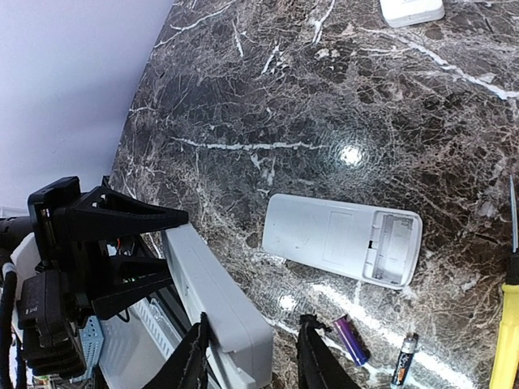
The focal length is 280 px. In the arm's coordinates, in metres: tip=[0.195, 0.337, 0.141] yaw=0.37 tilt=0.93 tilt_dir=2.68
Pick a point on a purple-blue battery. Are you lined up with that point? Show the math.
Purple-blue battery: pixel (341, 324)
Going straight down, the gripper lands at: (252, 336)
Gap right in the picture: about -0.021 m (measured parallel to the ground, though from here the point appears right of the landing spot)
Gap up in the picture: about -0.029 m (measured parallel to the ground, though from here the point appears above the landing spot)
Picture right, in the arm's axes = (cos(yaw), sin(yaw)) = (cos(0.37), sin(0.37)) = (0.932, 0.362)
Picture up, in the arm's axes = (-sin(yaw), cos(yaw)) = (-0.362, 0.932)
Move = gap right * picture right + gap up * picture up = -0.021 * (0.932, 0.362) + (-0.029) * (-0.362, 0.932) = (-0.009, -0.035) m
Goal = tip + move = (0.195, 0.337) + (-0.009, -0.035) = (0.186, 0.302) m
Length of the move = sqrt((-0.009)^2 + (-0.035)^2) = 0.036 m
Lined up (within 0.02 m)? 0.036 >= 0.02, so no
